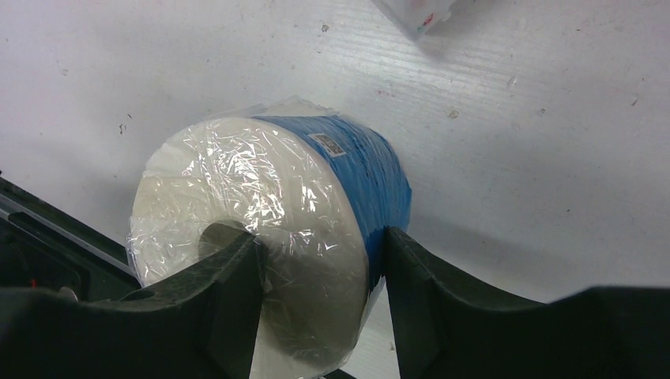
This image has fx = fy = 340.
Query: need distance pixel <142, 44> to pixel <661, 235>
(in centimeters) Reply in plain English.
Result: Going straight from pixel <142, 44> to pixel <661, 235> covers 35.4 centimeters.
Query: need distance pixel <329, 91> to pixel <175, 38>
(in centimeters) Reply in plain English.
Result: Going straight from pixel <329, 91> to pixel <175, 38> covers 13.2 centimeters.
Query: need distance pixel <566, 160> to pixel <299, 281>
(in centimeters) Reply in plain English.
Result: Going straight from pixel <566, 160> to pixel <299, 281> covers 14.9 centimeters.
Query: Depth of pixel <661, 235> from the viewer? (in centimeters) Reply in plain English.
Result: Relative to the camera, pixel <661, 235> sits at a depth of 16.4 centimeters.
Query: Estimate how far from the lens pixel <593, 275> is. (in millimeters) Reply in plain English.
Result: Pixel <593, 275> appears at a camera distance of 178 millimeters.
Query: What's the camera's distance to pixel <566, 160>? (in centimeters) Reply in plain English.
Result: Along the camera's viewing axis, pixel <566, 160> is 17.4 centimeters out.
